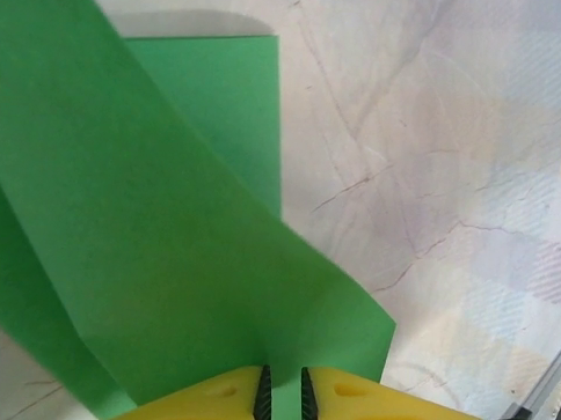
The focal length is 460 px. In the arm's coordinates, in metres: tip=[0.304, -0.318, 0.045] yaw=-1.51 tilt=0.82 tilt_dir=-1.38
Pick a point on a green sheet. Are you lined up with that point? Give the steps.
Green sheet: pixel (184, 285)
Going straight down, the gripper lands at: (268, 378)
Gap right in the picture ≈ -0.012 m
Gap up in the picture ≈ 0.024 m
Picture right, in the arm's axes = (cos(yaw), sin(yaw)) = (cos(-1.51), sin(-1.51)) = (0.061, -0.998)
Picture up, in the arm's axes = (-sin(yaw), cos(yaw)) = (0.998, 0.061)
Move = gap right × picture right + gap up × picture up = -0.012 × (0.061, -0.998) + 0.024 × (0.998, 0.061) = (0.023, 0.013) m
Target = tip + move = (0.304, -0.318) + (0.023, 0.013) = (0.327, -0.305) m
Length of the move = √(0.023² + 0.013²) = 0.026 m
Lined up (within 0.02 m)? 0.026 ≥ 0.02, so no
